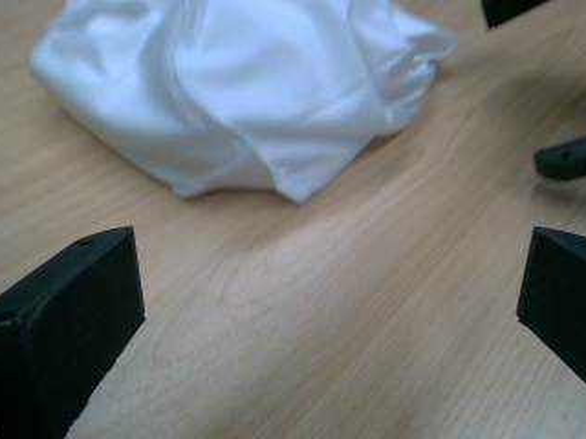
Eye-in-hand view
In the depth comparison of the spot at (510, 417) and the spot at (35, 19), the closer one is the spot at (510, 417).
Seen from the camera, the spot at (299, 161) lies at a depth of 16.4 cm.
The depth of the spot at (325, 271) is 15.4 cm.
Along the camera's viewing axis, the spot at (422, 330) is 13.9 cm out.
